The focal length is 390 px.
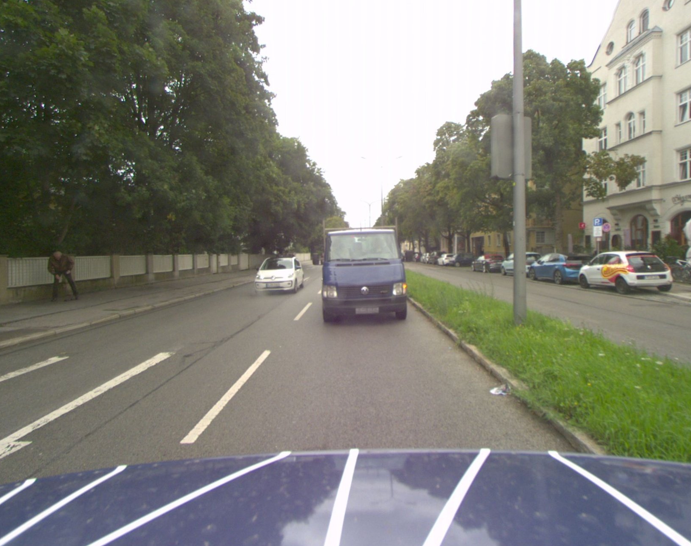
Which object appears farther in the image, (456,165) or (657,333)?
(456,165)

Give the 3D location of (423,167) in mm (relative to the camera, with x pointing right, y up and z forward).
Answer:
(9921, 13280, 48113)

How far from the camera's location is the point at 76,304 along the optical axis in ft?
43.3

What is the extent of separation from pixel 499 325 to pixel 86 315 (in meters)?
11.2

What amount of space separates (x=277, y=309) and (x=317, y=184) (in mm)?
33254

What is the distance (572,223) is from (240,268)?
35824mm

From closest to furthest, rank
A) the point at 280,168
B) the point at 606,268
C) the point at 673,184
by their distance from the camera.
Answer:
1. the point at 606,268
2. the point at 673,184
3. the point at 280,168

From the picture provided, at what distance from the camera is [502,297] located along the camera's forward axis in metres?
13.7

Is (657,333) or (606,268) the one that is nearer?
(657,333)

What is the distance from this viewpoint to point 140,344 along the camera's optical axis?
7.90 meters

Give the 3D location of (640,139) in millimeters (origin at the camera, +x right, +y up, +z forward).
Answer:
(19695, 8906, 24981)

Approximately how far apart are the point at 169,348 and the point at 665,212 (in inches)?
1151

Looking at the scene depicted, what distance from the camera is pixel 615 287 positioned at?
46.8 feet

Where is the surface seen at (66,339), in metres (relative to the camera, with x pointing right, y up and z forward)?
(-6.15, -1.45, 8.78)

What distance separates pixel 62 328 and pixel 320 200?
114ft

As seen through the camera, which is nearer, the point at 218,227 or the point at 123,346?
the point at 123,346

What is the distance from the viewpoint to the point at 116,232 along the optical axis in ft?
56.7

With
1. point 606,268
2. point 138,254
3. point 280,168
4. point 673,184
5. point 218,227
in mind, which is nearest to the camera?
point 606,268

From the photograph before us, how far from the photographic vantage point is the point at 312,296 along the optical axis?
1480 cm

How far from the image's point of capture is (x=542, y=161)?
84.7ft

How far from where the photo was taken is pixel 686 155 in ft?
74.0

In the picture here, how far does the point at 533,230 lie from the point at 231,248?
3214cm

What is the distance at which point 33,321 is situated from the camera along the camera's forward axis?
1010 cm
